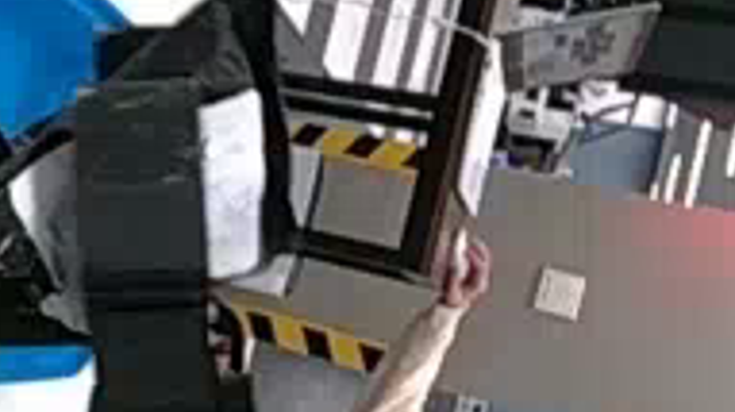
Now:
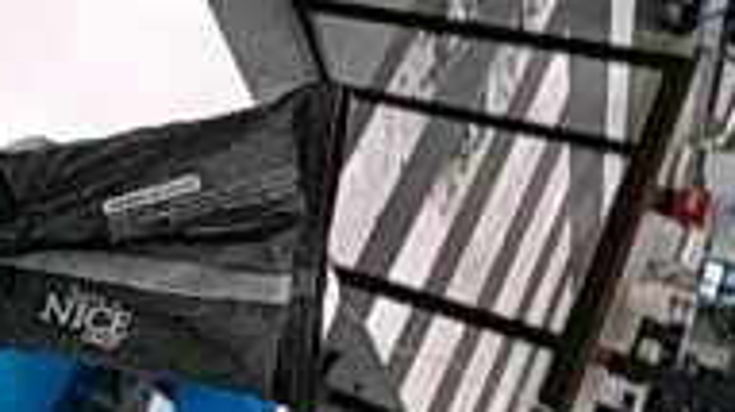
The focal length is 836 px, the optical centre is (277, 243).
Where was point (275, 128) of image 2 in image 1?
moved
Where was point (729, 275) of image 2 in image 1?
out of view
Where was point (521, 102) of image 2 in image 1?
out of view
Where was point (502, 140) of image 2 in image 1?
out of view
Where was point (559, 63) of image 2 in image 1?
out of view
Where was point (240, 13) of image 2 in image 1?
out of view
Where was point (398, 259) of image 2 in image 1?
out of view
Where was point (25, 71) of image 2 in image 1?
out of view
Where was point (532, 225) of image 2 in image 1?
out of view
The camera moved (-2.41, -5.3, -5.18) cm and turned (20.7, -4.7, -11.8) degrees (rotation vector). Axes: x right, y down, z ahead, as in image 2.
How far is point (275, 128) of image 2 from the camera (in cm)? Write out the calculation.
In image 1: it moved, so can't triangulate
Depth ≈ 19.7 cm
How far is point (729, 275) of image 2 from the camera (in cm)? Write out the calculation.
In image 1: out of view, so can't triangulate
Depth ≈ 839.8 cm
